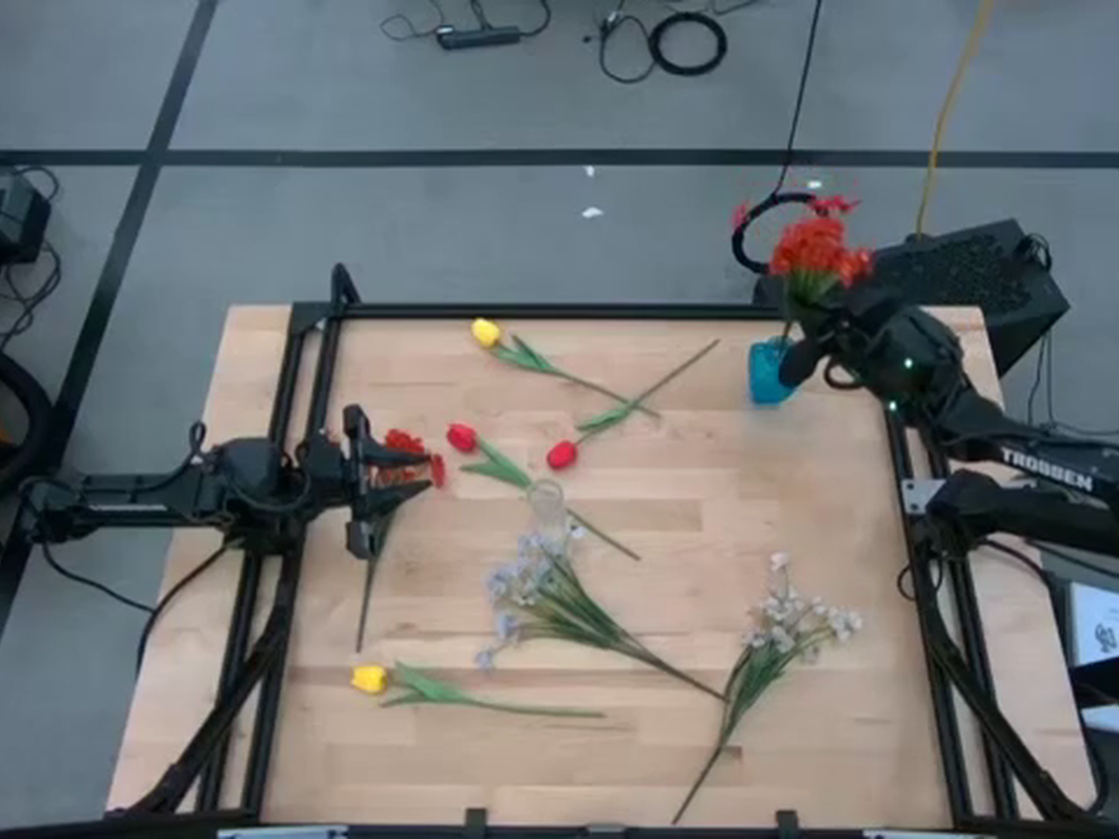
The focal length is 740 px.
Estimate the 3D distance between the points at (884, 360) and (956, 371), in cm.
7.7
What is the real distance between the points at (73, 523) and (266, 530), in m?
0.24
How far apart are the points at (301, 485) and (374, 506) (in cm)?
8.8
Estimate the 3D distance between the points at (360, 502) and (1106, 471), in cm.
77.3
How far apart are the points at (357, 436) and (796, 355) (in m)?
0.53
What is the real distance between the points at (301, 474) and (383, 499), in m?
0.10
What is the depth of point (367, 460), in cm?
88.9
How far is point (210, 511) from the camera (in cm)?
84.5
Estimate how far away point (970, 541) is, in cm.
93.6
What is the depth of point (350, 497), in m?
0.86
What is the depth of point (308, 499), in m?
0.85
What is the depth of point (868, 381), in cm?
87.0
